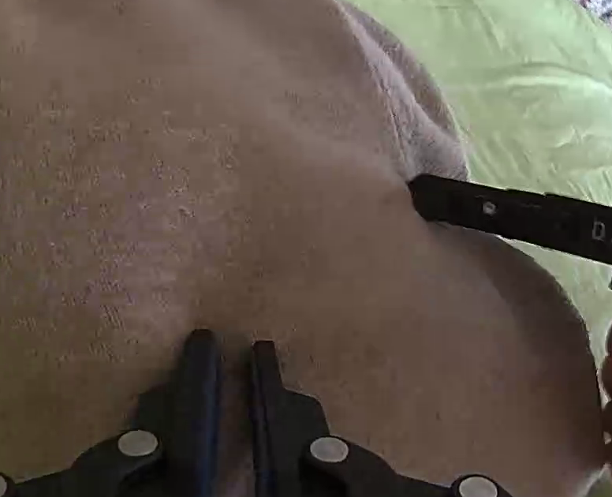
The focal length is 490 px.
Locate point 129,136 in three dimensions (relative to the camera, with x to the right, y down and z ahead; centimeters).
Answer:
(-4.8, -3.1, 12.4)

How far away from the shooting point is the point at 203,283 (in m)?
0.122

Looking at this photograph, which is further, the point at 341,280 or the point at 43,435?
the point at 341,280

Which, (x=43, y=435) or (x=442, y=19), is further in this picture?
(x=442, y=19)

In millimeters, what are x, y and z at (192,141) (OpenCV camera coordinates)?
(-32, -31, 135)

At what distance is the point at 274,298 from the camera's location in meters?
0.130

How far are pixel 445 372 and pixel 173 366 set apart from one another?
8.4 centimetres

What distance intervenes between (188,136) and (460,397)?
11.6 centimetres

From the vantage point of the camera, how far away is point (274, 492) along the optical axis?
2.91 inches

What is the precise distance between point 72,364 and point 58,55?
0.090m

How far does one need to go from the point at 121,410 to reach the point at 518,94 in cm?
41.1

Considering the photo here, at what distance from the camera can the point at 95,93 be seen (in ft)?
0.405

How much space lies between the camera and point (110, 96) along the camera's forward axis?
0.413ft

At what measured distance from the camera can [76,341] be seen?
9.9 centimetres

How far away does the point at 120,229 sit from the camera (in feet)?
0.372

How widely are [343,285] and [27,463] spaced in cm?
9.8

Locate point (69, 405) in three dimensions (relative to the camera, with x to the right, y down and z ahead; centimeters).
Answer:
(-5.1, 3.6, 9.5)

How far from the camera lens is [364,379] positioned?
0.132m

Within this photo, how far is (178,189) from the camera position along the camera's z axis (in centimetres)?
12.7

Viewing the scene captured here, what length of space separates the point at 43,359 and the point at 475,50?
1.352 feet

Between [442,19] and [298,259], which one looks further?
[442,19]

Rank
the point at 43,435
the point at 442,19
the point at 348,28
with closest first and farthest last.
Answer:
the point at 43,435 < the point at 348,28 < the point at 442,19

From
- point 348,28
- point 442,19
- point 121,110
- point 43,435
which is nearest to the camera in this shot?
point 43,435
